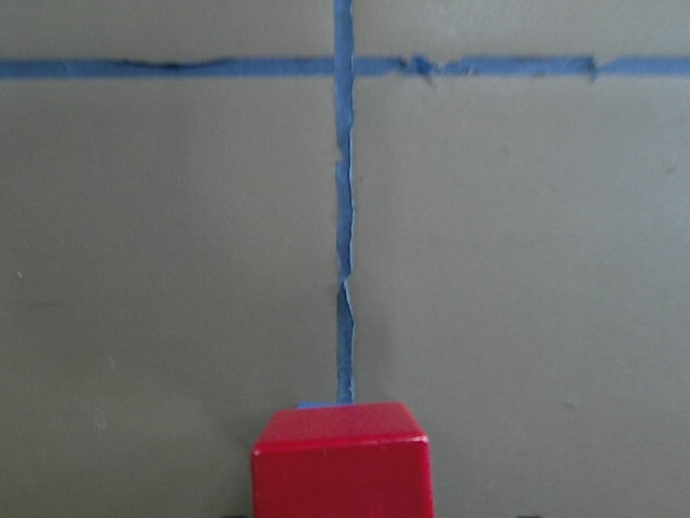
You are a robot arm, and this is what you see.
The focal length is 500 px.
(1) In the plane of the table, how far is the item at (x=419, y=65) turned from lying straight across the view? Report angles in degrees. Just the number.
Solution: 1
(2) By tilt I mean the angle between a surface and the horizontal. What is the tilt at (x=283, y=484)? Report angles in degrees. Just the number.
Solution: 4
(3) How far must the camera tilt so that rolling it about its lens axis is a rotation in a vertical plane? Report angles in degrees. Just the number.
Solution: 85
